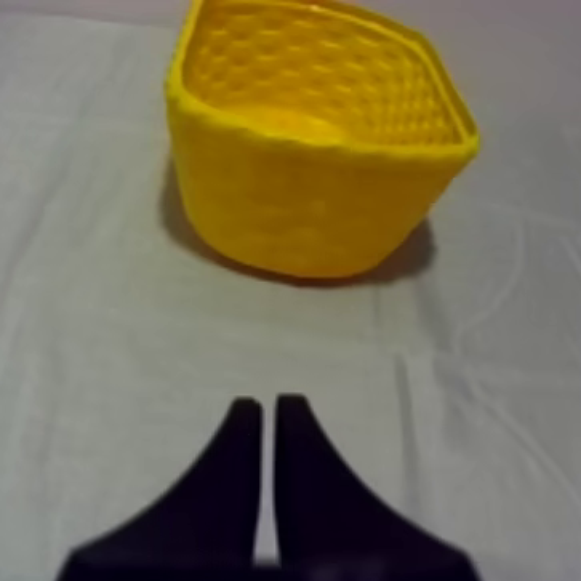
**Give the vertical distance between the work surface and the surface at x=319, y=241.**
It's 37 mm up.

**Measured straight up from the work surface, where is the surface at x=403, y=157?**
It's 104 mm up.

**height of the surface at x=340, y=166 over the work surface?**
It's 95 mm up.

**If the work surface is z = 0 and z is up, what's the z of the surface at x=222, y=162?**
Its height is 80 mm.

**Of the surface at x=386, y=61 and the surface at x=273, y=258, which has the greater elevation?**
The surface at x=386, y=61 is higher.

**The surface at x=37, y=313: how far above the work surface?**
Its height is 0 mm.

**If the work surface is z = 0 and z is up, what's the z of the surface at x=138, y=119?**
Its height is 0 mm.

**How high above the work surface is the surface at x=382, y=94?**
Its height is 48 mm.

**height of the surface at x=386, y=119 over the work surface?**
Its height is 36 mm.

